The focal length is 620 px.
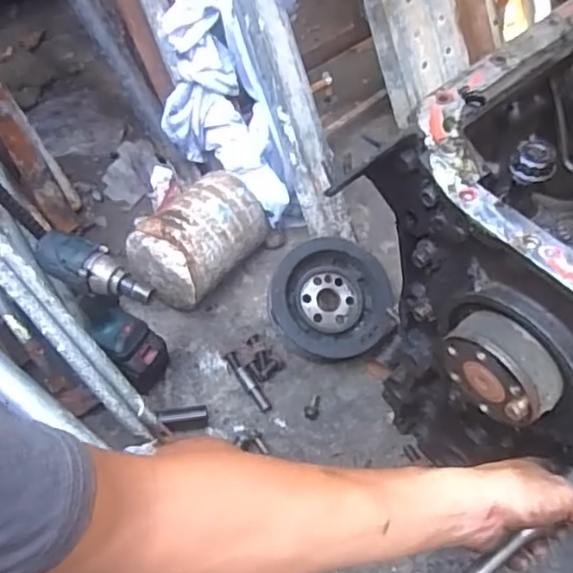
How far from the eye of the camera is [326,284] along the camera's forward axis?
97.4cm

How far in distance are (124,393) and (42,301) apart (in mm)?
163

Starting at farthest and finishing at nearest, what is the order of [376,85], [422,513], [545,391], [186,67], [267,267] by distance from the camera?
[376,85], [267,267], [186,67], [545,391], [422,513]

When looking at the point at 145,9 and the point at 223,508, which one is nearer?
the point at 223,508

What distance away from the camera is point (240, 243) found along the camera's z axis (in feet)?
3.244

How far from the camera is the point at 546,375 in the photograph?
47.4cm

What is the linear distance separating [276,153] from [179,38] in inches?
9.53

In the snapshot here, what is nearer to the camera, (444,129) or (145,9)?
(444,129)

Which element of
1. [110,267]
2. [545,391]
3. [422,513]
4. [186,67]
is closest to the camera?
[422,513]

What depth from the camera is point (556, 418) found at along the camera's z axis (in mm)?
510

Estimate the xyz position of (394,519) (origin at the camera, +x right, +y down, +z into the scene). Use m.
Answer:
(0.072, 0.157, 0.416)

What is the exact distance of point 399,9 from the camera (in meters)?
1.088

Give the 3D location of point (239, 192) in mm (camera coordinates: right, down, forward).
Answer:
(-78, -152, 994)

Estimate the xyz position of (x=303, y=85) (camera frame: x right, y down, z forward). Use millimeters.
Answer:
(22, -288, 889)

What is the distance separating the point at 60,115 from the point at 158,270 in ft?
1.895

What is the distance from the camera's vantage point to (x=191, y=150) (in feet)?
3.337

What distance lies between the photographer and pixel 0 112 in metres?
1.005

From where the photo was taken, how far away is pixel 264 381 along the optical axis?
0.939 metres

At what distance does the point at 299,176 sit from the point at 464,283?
50.7 centimetres

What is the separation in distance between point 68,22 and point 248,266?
0.919 m

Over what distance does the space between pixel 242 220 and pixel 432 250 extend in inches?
19.33

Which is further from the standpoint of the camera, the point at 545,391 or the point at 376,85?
the point at 376,85

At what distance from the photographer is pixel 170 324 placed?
100.2 centimetres
